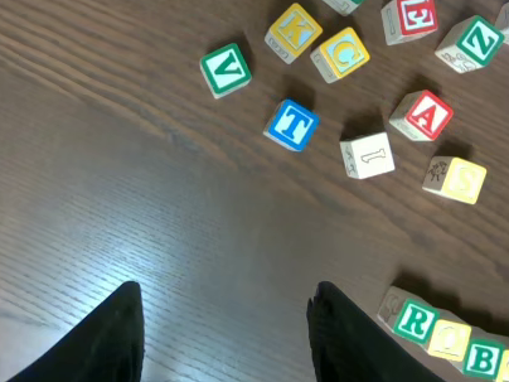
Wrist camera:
object width the blue-framed cube at (x=294, y=121) (cm)	3.2
the blue-framed cube at (x=294, y=121) depth value (cm)	30.8
the green-framed cube at (x=224, y=67) width (cm)	3.3
the yellow block at (x=465, y=178) aperture needed (cm)	2.9
